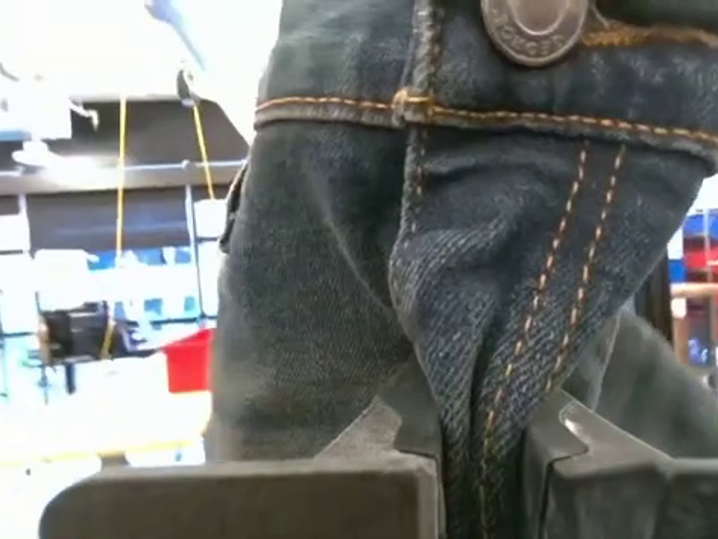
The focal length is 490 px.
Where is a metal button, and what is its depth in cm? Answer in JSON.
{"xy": [535, 28], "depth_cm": 8.6}
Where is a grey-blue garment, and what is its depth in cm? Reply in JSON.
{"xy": [466, 189], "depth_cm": 9.0}
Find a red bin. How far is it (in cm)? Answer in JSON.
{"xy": [187, 351], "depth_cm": 222.1}
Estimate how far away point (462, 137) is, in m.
0.091
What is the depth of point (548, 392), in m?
0.076
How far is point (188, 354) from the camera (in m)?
2.214
